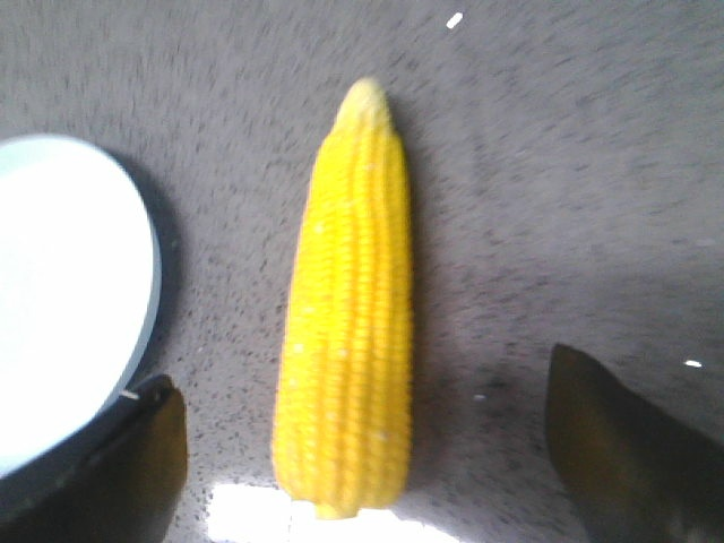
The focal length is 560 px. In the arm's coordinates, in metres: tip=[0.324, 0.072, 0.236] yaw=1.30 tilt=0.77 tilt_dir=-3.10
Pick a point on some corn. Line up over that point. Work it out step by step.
Corn: pixel (348, 307)
Spot straight below the gripper: (456, 439)
Gap right in the picture ~ -0.029 m
Gap up in the picture ~ 0.045 m
Picture right, in the arm's axes = (cos(yaw), sin(yaw)) = (cos(1.30), sin(1.30)) = (0.267, 0.964)
Picture up, in the arm's axes = (-sin(yaw), cos(yaw)) = (-0.964, 0.267)
Move = gap right * picture right + gap up * picture up = -0.029 * (0.267, 0.964) + 0.045 * (-0.964, 0.267) = (-0.051, -0.016) m
New position = tip + move = (0.324, 0.072) + (-0.051, -0.016) = (0.273, 0.056) m
Distance to move = sqrt((-0.051)**2 + (-0.016)**2) = 0.053 m
Lined up before moving (within 0.02 m)? 0.053 >= 0.02, so no
